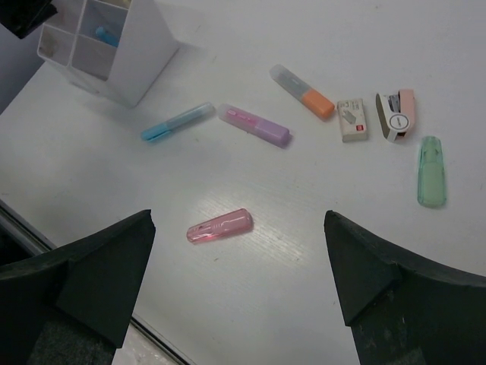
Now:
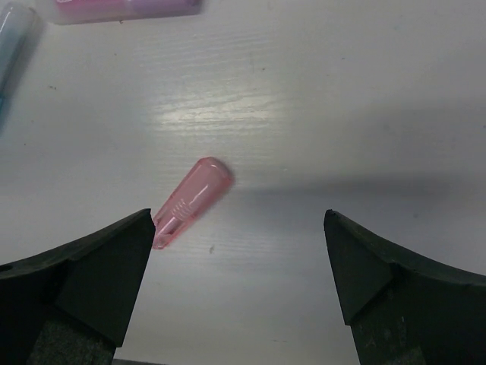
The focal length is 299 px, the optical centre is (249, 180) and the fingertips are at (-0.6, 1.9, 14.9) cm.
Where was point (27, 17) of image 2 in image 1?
[210, 109]
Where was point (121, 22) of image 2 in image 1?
[247, 133]
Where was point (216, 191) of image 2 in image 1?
[241, 228]
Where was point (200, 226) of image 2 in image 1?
[220, 243]
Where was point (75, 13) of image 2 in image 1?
[231, 119]
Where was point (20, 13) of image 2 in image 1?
[209, 107]
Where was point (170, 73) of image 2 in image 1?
[253, 165]
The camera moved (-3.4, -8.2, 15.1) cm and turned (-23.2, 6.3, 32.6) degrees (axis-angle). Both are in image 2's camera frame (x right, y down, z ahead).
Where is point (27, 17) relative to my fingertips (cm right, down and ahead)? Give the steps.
Match in image 1: (210, 109)
Lens distortion: small
With the camera's turn undone = (210, 109) rotated by (23.2, -6.3, -32.6) degrees = (89, 15)
Shift in x = 89 − 27 = 62 px
Pixels from centre = 89 − 249 = -160 px
Depth = (focal length × move right − pixels from centre × move ahead) ÷ shift = (299 × (-3.4) − (-160) × 15.1) ÷ 62 = (-1016.6 − (-2416)) ÷ 62 = 1399.4 ÷ 62 = 22.6 cm
Right of the camera ≈ -17.0 cm
Down from the camera ≈ -12.5 cm
From the fingertips = (right, down, depth) − fingertips = (-17.0, -12.5, 22.6) − (-0.6, 1.9, 14.9) = (-16.4, -14.4, 7.7) cm
Would the fingertips close on that exact spot? no
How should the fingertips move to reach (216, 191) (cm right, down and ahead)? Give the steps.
Match in image 1: (241, 228)
Lens distortion: small
With the camera's turn undone = (241, 228) rotated by (23.2, -6.3, -32.6) degrees = (202, 118)
Shift in y = 118 − 191 = -73 px
Pixels from centre = 118 − 180 = -62 px
Depth = (focal length × move down − pixels from centre × move ahead) ÷ shift = (299 × (-8.2) − (-62) × 15.1) ÷ (-73) = (-2451.8 − (-936.2)) ÷ (-73) = -1515.6 ÷ (-73) = 20.8 cm
Right of the camera = (x − centre x) × depth ÷ focal length = (216 − 249) × 20.8 ÷ 299 = -2.3 cm
Down from the camera = (y − centre y) × depth ÷ focal length = (191 − 180) × 20.8 ÷ 299 = 0.8 cm
From the fingertips = (right, down, depth) − fingertips = (-2.3, 0.8, 20.8) − (-0.6, 1.9, 14.9) = (-1.7, -1.1, 5.9) cm
Would the fingertips close on that exact spot? no
